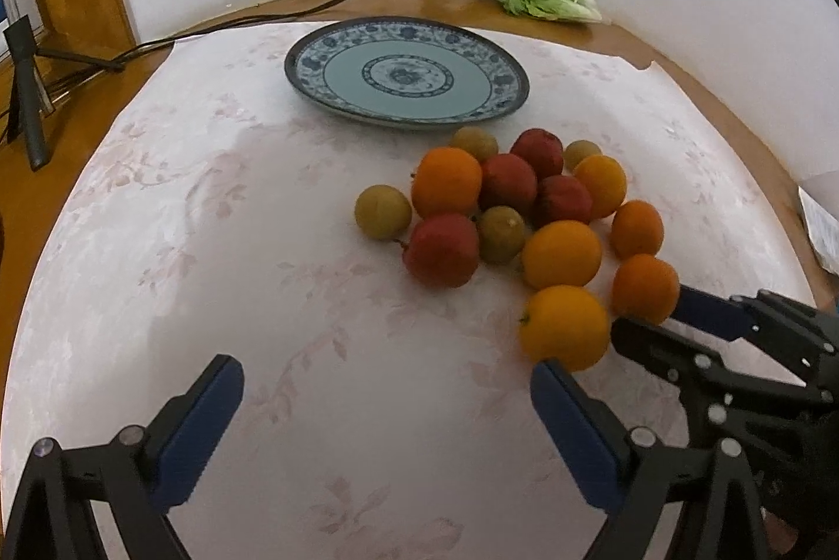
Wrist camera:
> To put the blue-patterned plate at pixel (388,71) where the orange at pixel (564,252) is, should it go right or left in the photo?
right
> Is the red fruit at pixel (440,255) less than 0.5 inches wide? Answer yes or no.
no
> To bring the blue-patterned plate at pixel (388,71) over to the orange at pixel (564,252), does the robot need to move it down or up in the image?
down
